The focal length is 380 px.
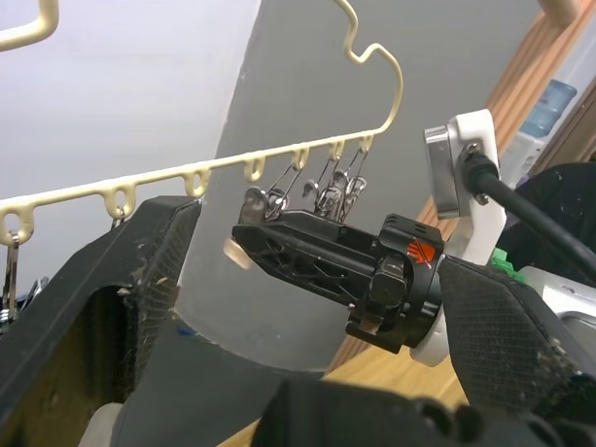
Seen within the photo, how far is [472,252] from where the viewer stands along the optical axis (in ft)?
0.54

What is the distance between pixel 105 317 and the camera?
61 millimetres

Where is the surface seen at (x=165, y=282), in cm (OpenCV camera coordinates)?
(-2.6, 1.1, 7.4)

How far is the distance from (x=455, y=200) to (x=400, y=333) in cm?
6.1

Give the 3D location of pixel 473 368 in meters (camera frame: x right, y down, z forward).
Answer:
(0.037, 0.031, 0.082)

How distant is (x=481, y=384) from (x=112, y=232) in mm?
79

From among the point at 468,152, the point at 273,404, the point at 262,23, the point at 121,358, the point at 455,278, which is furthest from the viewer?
the point at 262,23

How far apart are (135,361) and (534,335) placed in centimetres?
7.2

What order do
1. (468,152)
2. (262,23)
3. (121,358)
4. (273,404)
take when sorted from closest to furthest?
1. (273,404)
2. (121,358)
3. (468,152)
4. (262,23)

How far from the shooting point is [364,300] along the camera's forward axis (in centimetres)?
15.9

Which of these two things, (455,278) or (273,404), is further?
(455,278)

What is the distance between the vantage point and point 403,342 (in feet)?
0.56

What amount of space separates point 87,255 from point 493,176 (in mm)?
127

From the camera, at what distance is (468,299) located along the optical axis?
0.291 ft

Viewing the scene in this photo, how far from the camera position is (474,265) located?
3.62 inches

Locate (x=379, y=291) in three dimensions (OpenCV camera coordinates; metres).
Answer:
(0.032, 0.027, 0.151)

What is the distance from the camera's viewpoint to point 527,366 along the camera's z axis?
0.225 feet

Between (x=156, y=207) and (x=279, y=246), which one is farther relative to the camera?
(x=279, y=246)

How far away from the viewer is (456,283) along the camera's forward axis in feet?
0.31

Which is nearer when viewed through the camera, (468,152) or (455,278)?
(455,278)

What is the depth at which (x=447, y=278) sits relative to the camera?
0.323 feet

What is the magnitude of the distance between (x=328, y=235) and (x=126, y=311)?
11.3 centimetres
